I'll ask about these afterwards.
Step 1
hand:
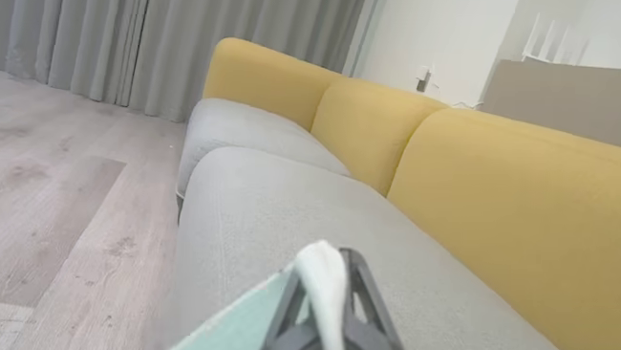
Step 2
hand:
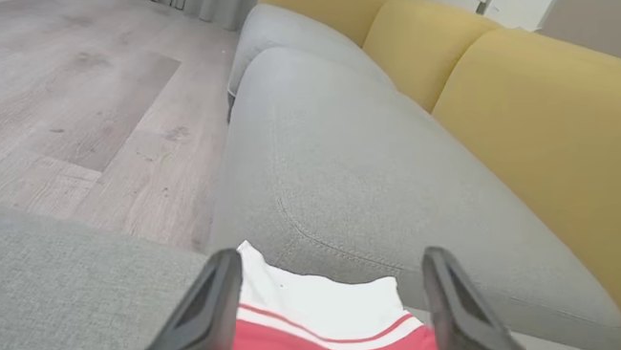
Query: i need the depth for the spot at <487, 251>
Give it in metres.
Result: 0.58 m
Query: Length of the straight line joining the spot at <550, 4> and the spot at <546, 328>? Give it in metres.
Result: 1.52 m
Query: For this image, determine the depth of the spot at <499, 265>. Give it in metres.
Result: 0.57 m
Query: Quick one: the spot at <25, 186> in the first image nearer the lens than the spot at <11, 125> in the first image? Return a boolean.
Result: true
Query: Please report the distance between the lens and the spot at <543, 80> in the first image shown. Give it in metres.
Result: 1.46 m
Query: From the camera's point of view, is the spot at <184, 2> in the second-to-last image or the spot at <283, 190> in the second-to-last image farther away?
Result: the spot at <184, 2> in the second-to-last image
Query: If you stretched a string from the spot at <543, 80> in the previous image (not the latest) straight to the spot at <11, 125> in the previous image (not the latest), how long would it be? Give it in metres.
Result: 2.11 m
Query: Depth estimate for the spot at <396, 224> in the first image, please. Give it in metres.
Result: 1.03 m
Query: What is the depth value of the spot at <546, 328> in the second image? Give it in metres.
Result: 0.55 m
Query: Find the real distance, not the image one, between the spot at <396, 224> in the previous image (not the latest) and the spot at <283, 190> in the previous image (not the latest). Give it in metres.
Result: 0.26 m
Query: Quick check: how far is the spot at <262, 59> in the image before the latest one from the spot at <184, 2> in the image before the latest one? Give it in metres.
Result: 1.03 m
